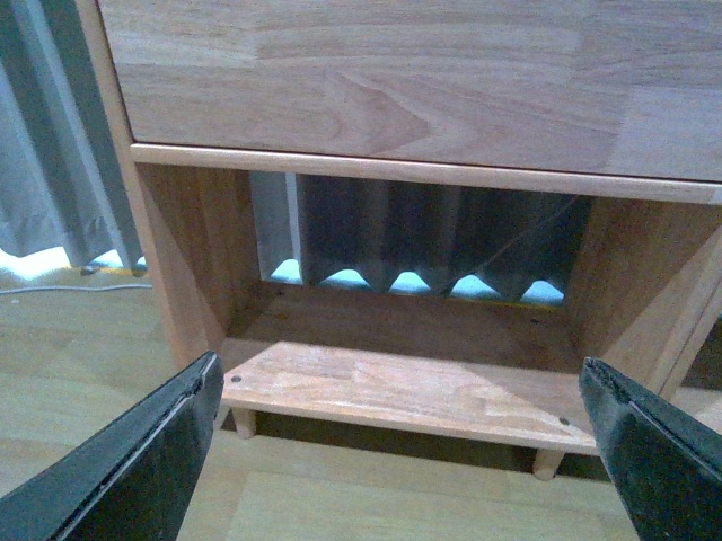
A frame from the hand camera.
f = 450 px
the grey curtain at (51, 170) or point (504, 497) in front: point (504, 497)
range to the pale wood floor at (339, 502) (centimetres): 63
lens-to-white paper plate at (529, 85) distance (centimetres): Not in view.
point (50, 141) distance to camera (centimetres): 91
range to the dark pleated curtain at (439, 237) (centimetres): 83
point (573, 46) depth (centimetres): 32
